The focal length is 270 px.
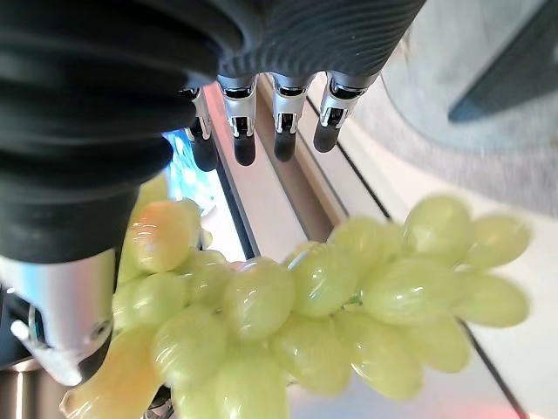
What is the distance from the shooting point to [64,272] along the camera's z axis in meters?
0.058

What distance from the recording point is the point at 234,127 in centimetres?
15.7

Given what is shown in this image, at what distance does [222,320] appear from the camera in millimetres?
75

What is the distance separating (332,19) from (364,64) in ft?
0.081

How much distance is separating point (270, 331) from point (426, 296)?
42mm

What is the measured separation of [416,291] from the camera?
73 mm

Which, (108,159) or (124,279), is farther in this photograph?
(124,279)

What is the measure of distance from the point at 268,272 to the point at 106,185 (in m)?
0.042

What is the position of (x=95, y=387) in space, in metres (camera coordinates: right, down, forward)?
(-0.065, 0.063, 0.106)

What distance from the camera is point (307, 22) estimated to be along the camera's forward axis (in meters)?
0.068

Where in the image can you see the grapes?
(349,305)

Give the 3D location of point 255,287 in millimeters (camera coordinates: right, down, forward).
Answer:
(-3, 16, 70)

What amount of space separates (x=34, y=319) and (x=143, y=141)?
0.049 metres

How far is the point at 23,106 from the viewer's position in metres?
0.040

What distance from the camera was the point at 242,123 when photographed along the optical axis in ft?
0.486

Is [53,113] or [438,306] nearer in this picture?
[53,113]

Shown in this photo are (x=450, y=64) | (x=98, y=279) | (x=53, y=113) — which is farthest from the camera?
(x=450, y=64)

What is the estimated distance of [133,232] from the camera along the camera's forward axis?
91 millimetres
